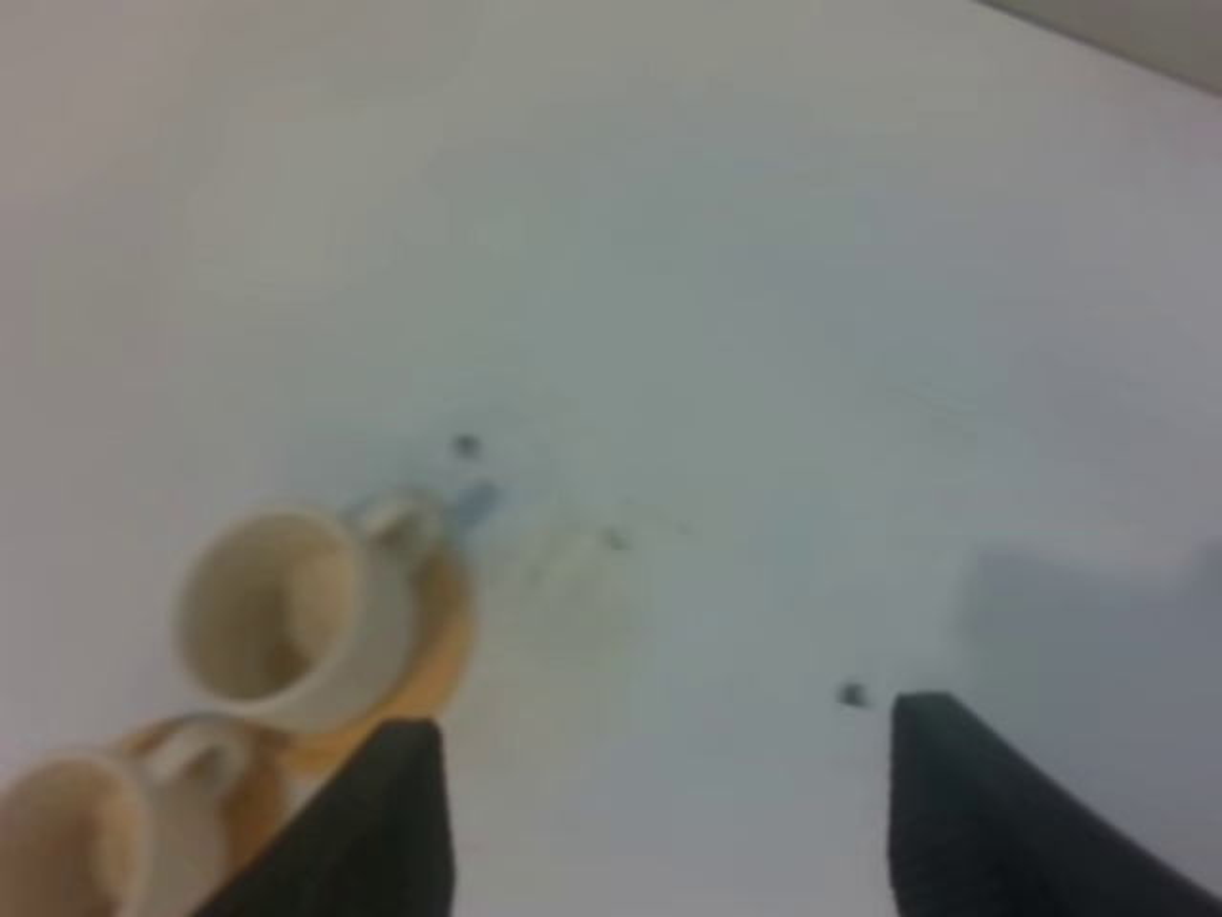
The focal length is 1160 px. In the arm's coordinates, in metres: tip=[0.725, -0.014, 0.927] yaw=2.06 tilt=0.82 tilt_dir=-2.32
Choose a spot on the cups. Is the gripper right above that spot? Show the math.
Cups: pixel (67, 843)
Where the gripper would land: (844, 837)
Offset right in the image ≈ -0.181 m
Offset up in the image ≈ 0.002 m
Image right, in the arm's axes = (cos(yaw), sin(yaw)) = (cos(2.06), sin(2.06)) = (-0.470, 0.883)
Image up, in the arm's axes = (-sin(yaw), cos(yaw)) = (-0.883, -0.470)
Move = offset right × image right + offset up × image up = -0.181 × (-0.470, 0.883) + 0.002 × (-0.883, -0.470) = (0.083, -0.161) m
Target = tip + move = (0.725, -0.014) + (0.083, -0.161) = (0.808, -0.175) m
Distance to move = √(0.083² + (-0.161)²) = 0.181 m
Lined up (within 0.02 m)? 0.181 ≥ 0.02, so no
